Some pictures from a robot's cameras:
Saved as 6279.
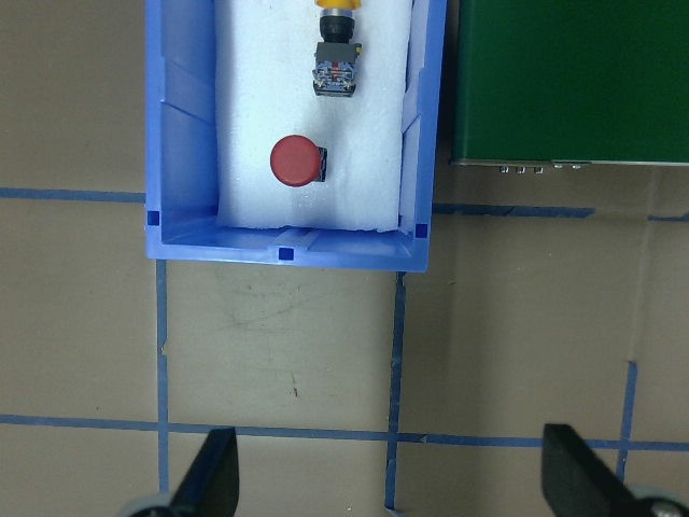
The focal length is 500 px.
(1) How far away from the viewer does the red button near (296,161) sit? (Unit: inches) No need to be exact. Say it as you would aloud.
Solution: Fifteen inches
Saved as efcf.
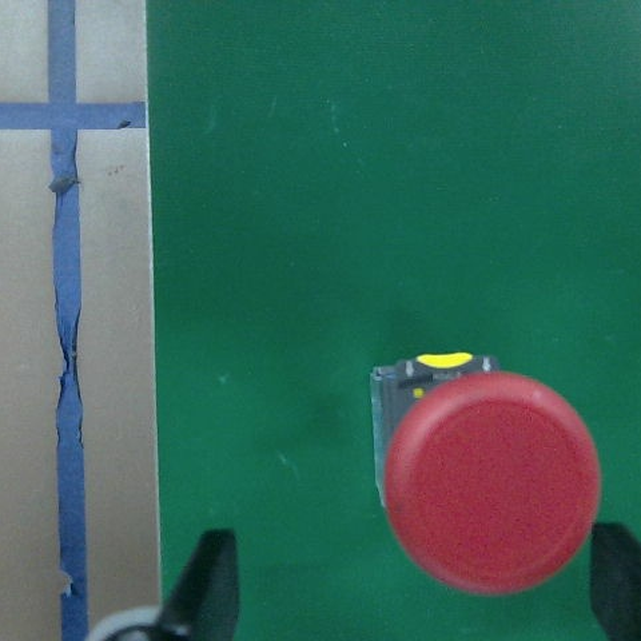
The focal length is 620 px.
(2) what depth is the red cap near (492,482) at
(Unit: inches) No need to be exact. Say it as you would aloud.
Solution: Five inches
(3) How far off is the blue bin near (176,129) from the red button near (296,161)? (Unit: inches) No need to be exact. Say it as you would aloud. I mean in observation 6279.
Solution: Four inches
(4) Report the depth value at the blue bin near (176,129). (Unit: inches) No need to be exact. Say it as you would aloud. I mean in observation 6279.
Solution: Fifteen inches
